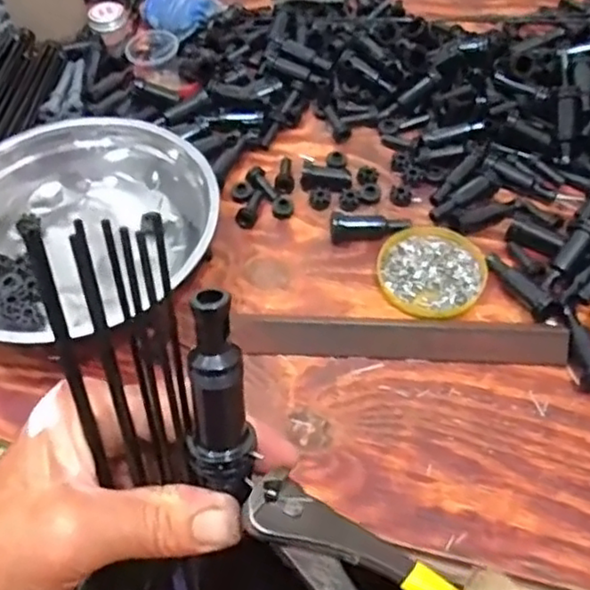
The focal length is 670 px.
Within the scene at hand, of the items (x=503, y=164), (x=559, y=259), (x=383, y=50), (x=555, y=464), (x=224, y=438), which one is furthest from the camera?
(x=383, y=50)

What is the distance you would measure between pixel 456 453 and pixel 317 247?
0.204 metres

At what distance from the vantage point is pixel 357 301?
530 millimetres

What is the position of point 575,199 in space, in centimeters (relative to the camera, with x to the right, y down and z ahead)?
(24.6, -8.4, 58.4)

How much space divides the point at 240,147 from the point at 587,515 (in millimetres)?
413

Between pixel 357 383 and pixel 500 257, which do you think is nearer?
pixel 357 383

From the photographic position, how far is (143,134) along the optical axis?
55.3cm

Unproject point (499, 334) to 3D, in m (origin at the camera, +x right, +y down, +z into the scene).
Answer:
(0.148, 0.028, 0.487)

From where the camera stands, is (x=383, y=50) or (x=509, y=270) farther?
(x=383, y=50)

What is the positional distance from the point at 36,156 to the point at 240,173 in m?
0.175

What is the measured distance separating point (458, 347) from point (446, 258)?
90 mm

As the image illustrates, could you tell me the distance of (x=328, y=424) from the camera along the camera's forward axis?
0.468 m

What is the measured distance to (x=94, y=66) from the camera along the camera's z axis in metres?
0.712

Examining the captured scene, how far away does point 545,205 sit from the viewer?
0.585 meters

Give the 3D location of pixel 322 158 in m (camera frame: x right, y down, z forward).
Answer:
(0.026, -0.129, 0.632)

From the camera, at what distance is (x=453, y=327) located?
48.6 centimetres

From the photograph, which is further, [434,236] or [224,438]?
[434,236]

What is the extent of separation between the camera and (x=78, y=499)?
0.235 meters

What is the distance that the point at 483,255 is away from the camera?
539mm

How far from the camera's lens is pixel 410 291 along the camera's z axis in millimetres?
527

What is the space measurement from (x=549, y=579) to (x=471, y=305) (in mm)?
194

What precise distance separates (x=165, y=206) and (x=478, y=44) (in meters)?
0.343

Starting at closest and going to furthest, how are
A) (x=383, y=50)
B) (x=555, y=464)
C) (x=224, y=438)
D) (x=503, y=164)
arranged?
1. (x=224, y=438)
2. (x=555, y=464)
3. (x=503, y=164)
4. (x=383, y=50)
